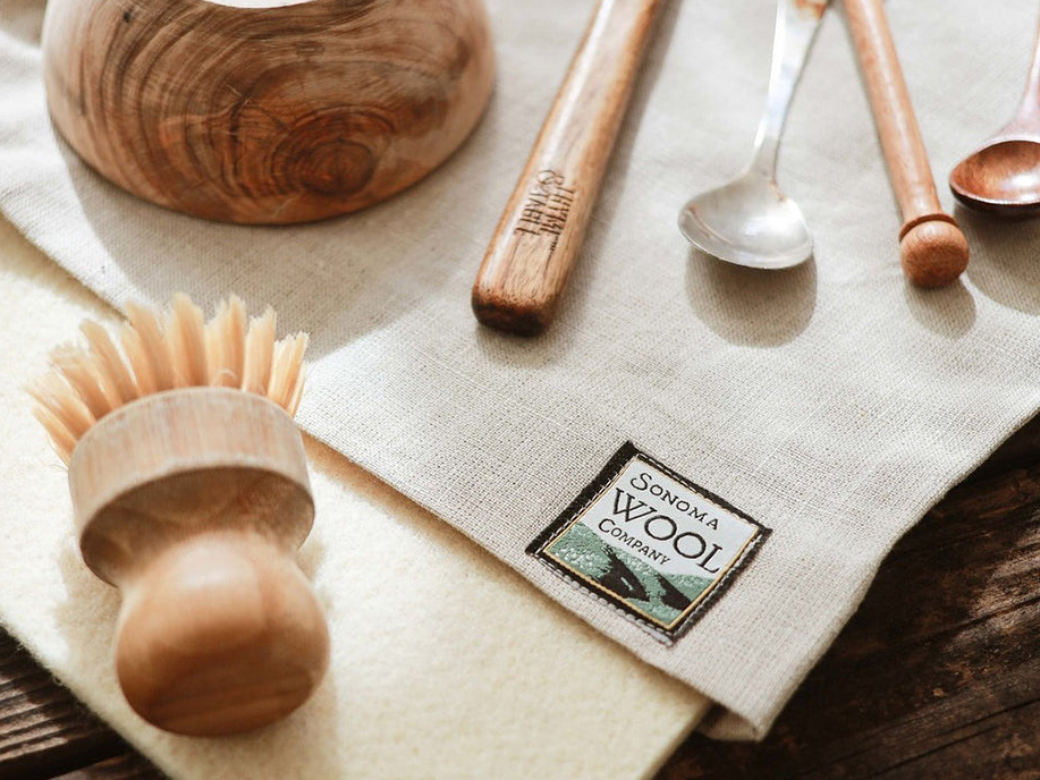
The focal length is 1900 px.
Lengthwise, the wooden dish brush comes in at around 8.7 centimetres.
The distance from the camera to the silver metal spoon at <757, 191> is 49.7 centimetres.
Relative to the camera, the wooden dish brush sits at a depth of 38.7 centimetres.
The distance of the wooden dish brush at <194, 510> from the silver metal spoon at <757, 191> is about 18.8 centimetres.
